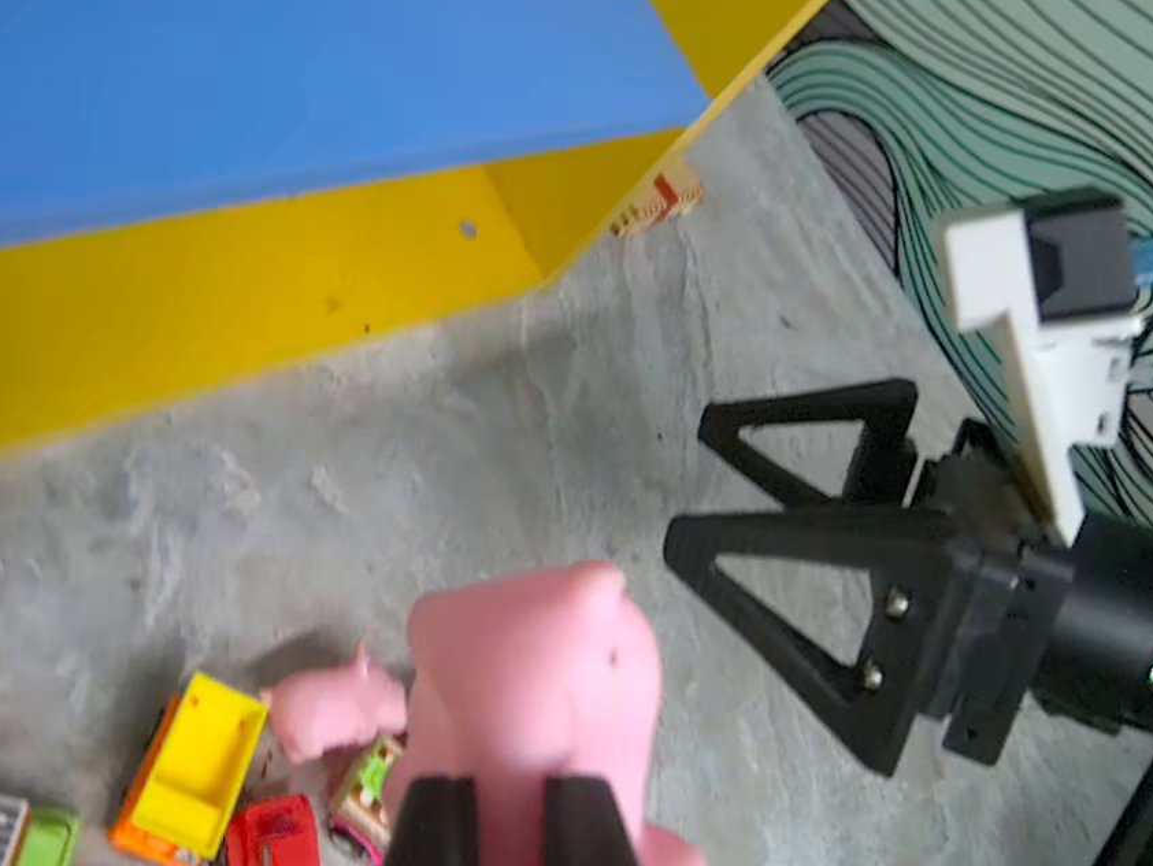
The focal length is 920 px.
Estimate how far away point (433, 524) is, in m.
0.387
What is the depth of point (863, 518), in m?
0.259
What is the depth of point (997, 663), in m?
0.247
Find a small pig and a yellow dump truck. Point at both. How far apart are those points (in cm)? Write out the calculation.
Small pig: at (337, 704), depth ≈ 30.5 cm
Yellow dump truck: at (200, 755), depth ≈ 28.2 cm
Gap in the image plane ≈ 3.8 cm
Depth gap = 30.5 - 28.2 = 2.3 cm
Straight-line distance = sqrt(gap in the image plane^2 + depth gap^2) = sqrt(3.8^2 + 2.3^2) = 4.4 cm
